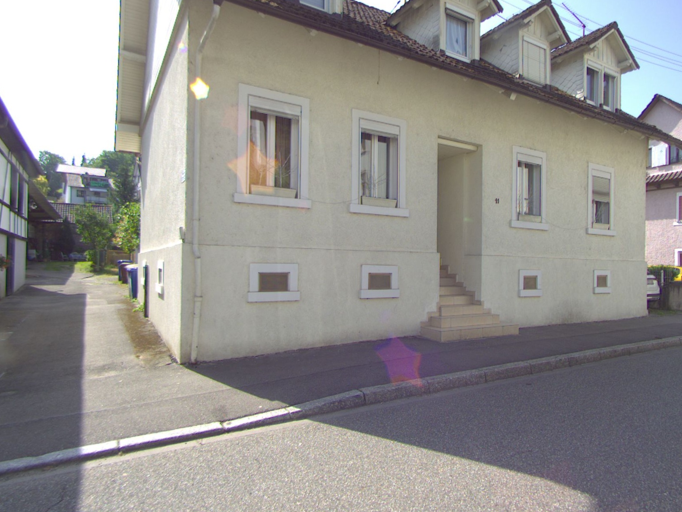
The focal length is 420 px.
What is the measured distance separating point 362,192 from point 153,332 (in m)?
4.84

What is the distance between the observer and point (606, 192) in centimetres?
1190

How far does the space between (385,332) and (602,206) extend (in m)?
8.08

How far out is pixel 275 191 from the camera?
6996 millimetres

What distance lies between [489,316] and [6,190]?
629 inches

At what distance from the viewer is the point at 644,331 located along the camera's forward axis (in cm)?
947

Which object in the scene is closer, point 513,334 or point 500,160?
point 513,334

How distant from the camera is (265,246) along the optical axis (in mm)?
6890

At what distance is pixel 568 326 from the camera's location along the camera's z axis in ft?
32.8

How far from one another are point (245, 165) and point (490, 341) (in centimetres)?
540

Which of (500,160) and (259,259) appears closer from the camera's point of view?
(259,259)

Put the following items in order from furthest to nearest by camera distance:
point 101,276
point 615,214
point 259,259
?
1. point 101,276
2. point 615,214
3. point 259,259

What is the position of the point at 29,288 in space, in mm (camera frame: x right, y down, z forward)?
(-12003, 1192, 16423)

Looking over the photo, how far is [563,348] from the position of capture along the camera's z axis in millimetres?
7529

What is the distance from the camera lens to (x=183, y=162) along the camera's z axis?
6.30 meters

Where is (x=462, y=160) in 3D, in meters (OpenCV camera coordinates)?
(2.80, -2.11, 9.81)

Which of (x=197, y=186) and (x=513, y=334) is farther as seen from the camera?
(x=513, y=334)

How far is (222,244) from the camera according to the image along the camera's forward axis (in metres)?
6.55

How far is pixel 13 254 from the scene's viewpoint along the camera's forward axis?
650 inches

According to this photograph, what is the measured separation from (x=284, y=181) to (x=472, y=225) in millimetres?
4364

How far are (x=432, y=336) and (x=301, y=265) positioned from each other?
284 centimetres

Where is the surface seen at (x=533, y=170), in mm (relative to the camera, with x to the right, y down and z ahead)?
(4772, -2036, 10496)

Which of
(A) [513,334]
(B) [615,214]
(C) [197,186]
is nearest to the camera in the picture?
(C) [197,186]
